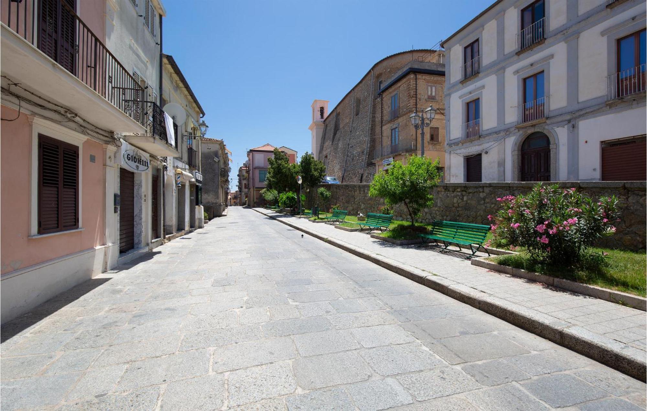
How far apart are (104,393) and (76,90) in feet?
14.2

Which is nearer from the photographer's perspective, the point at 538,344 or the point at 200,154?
the point at 538,344

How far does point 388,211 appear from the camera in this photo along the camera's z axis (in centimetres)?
1620

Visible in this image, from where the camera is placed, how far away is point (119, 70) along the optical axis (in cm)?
747

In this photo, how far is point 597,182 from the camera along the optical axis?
7375 mm

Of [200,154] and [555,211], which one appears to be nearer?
[555,211]

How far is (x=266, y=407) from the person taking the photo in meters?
2.28

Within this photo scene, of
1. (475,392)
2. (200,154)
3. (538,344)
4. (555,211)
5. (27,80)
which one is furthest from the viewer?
(200,154)

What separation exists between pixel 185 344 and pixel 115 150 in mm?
6080

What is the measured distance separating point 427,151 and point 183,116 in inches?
783

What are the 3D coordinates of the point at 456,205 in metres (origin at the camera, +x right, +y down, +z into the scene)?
(5.14, 0.01, 11.88)

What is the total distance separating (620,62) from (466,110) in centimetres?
734

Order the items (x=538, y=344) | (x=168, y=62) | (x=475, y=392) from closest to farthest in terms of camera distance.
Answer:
(x=475, y=392)
(x=538, y=344)
(x=168, y=62)

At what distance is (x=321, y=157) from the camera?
5578cm

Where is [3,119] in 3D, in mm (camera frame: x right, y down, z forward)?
(-4270, -1151, 4098)

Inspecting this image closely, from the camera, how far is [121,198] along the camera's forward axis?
8.34 metres

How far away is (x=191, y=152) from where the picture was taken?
17.1 metres

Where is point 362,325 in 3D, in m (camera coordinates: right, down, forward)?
(0.48, 1.48, 3.77)

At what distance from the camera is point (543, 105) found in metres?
14.3

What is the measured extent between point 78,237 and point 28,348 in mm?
3215

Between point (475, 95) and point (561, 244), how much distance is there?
1531cm

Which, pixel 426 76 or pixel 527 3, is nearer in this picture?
pixel 527 3

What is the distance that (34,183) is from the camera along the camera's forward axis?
4723mm
